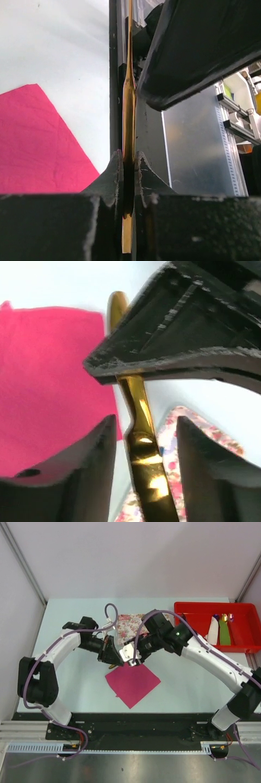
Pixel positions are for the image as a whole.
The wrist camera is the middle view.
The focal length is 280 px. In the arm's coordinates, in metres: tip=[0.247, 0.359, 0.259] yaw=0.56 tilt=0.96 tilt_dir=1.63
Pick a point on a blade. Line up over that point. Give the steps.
Blade: pixel (152, 466)
Spot straight below the gripper: (145, 421)
Gap right in the image ≈ -0.006 m (as if seen from straight overhead; perspective puts the point's pixel right of the landing spot)
Gap up in the image ≈ -0.020 m
Image right, in the arm's axes = (cos(yaw), sin(yaw)) = (cos(0.56), sin(0.56)) = (0.847, 0.531)
Image up, in the arm's axes = (-sin(yaw), cos(yaw)) = (-0.531, 0.847)
Move = gap right · image right + gap up · image up = -0.006 · (0.847, 0.531) + (-0.020) · (-0.531, 0.847) = (0.006, -0.020) m
Target = tip + move = (0.247, 0.359) + (0.006, -0.020) = (0.253, 0.339) m
Length of the move = √(0.006² + (-0.020)²) = 0.021 m
Lined up already (within 0.02 m)? 0.021 ≥ 0.02, so no
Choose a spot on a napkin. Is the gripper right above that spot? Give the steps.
Napkin: pixel (9, 374)
Spot straight below the gripper: (145, 421)
Gap right in the image ≈ -0.035 m
Gap up in the image ≈ 0.021 m
Image right, in the arm's axes = (cos(yaw), sin(yaw)) = (cos(0.56), sin(0.56)) = (0.847, 0.531)
Image up, in the arm's axes = (-sin(yaw), cos(yaw)) = (-0.531, 0.847)
Move = gap right · image right + gap up · image up = -0.035 · (0.847, 0.531) + 0.021 · (-0.531, 0.847) = (-0.041, -0.001) m
Target = tip + move = (0.247, 0.359) + (-0.041, -0.001) = (0.206, 0.358) m
Length of the move = √((-0.041)² + (-0.001)²) = 0.041 m
Lined up (within 0.02 m)? 0.041 ≥ 0.02, so no
